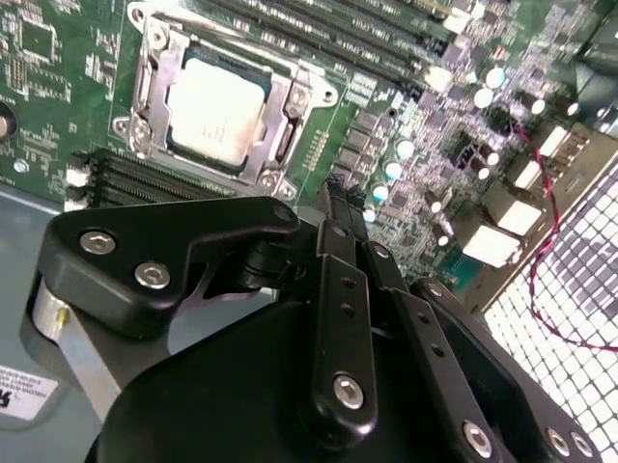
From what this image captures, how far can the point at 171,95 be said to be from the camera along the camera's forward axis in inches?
7.23

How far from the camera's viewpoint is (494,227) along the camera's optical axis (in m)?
0.186

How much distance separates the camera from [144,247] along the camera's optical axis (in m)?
0.076

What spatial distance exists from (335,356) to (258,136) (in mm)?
145

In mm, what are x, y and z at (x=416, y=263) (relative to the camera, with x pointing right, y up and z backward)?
(66, -21, -231)

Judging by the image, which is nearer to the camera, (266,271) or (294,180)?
(266,271)

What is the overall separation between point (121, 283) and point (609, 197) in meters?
0.178

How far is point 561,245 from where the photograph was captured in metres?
0.167

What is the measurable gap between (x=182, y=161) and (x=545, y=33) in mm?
181

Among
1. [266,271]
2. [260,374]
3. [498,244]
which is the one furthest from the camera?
[498,244]

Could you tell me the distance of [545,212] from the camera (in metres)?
0.178

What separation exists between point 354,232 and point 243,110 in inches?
3.63

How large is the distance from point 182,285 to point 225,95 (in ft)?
0.433

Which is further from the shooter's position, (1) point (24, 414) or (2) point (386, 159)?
(2) point (386, 159)

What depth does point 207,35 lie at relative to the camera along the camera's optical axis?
172mm

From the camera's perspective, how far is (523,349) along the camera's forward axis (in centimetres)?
16.5

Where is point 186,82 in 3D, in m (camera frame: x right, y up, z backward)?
(-0.057, 0.069, -0.179)

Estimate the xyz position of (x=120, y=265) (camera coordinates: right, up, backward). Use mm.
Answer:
(-34, -7, -69)

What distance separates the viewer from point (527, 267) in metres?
0.182

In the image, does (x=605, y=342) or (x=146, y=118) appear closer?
(x=605, y=342)

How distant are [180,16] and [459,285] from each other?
202 millimetres

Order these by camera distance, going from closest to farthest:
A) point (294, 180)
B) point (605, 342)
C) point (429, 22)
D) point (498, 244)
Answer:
point (605, 342) < point (429, 22) < point (498, 244) < point (294, 180)

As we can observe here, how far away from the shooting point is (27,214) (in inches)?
8.44
